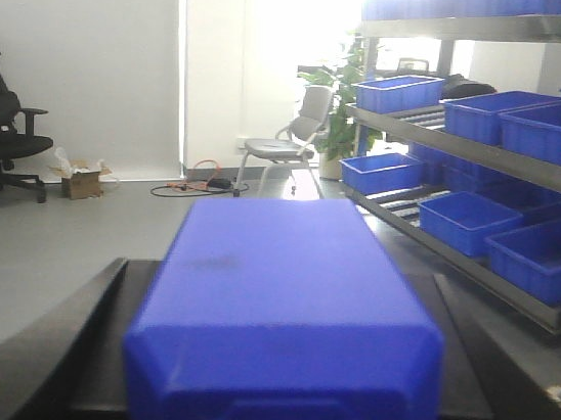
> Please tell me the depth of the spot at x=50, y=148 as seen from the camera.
3.45 m or so.
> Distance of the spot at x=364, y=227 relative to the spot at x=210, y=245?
I get 0.03 m.
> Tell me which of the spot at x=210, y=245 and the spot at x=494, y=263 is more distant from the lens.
It would be the spot at x=494, y=263.
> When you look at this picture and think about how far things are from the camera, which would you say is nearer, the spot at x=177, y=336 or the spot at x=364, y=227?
The spot at x=177, y=336, I think.
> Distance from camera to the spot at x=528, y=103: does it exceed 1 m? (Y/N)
Y
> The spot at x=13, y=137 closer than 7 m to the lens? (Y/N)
Y
